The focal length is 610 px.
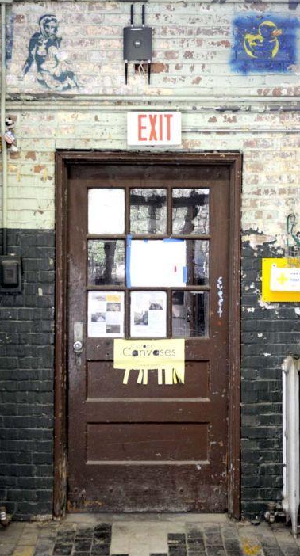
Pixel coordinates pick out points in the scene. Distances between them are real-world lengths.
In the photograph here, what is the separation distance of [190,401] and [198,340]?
0.46 meters

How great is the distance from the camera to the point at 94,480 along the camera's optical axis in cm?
445

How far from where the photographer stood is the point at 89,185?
14.5 feet

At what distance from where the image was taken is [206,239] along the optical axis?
14.6ft

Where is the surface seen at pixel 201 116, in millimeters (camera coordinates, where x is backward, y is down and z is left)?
(-4300, -1152, -363)

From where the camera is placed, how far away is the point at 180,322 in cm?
447

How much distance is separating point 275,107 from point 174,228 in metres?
1.12

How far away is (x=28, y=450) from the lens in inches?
171

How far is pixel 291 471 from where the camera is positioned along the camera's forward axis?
401 cm

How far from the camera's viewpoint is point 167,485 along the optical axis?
14.6 ft

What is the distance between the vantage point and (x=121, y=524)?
4262 mm

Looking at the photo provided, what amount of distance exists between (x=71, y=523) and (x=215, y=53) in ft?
11.5

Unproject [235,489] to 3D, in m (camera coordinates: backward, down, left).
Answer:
(-4.37, 1.53, -0.62)

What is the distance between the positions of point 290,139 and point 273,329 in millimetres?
1366

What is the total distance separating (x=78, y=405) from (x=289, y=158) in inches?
92.6

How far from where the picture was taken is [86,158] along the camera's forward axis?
14.1ft

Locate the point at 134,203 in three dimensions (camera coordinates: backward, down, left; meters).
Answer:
(-4.45, -0.55, 0.11)

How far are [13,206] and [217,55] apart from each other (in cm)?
181
